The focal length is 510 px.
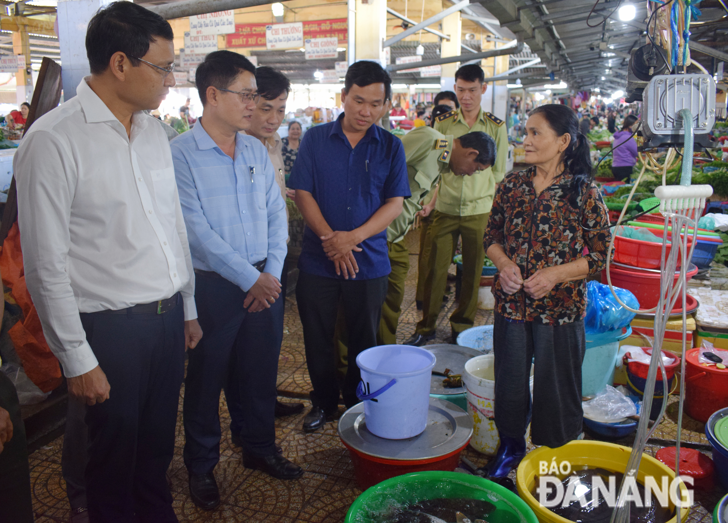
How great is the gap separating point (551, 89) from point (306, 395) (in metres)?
36.3

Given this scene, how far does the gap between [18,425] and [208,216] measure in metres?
1.03

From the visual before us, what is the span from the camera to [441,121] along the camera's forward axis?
4.57 m

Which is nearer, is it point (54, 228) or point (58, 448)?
point (54, 228)

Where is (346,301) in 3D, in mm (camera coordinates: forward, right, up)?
(2771, -95, -221)

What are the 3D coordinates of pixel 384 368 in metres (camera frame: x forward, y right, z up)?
(2.57, 0.10, -0.54)

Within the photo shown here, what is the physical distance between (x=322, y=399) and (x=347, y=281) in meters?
0.74

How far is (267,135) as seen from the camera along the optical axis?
2922 millimetres

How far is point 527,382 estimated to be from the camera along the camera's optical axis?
2336 mm

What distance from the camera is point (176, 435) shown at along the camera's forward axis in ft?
9.49

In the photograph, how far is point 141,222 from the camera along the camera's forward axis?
65.4 inches

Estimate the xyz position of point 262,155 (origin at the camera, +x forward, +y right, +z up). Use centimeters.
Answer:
(240, -48, 50)

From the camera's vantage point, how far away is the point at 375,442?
2262mm

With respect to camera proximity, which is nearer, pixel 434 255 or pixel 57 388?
pixel 57 388

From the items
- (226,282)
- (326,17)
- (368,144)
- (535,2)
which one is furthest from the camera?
(326,17)

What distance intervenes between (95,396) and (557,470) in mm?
1901

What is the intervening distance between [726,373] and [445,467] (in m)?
1.86

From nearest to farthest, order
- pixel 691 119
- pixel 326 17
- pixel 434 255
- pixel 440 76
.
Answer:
pixel 691 119
pixel 434 255
pixel 326 17
pixel 440 76

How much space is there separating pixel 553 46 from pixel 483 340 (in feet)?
24.8

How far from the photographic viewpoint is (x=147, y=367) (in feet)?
5.71

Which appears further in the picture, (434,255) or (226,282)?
(434,255)

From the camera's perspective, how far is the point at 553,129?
2.14 metres

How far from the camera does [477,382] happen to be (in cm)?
256
